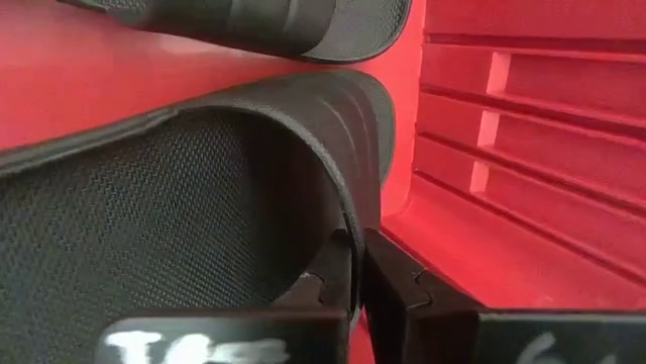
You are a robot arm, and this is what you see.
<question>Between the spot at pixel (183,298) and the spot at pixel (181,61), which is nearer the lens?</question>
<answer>The spot at pixel (183,298)</answer>
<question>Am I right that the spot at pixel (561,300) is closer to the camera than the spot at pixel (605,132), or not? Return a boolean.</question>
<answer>False</answer>
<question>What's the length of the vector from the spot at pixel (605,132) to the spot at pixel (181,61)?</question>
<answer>20.0 cm</answer>
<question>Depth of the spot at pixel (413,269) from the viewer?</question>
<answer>7.4 cm</answer>
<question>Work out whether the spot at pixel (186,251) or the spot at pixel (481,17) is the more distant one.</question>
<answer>The spot at pixel (481,17)</answer>
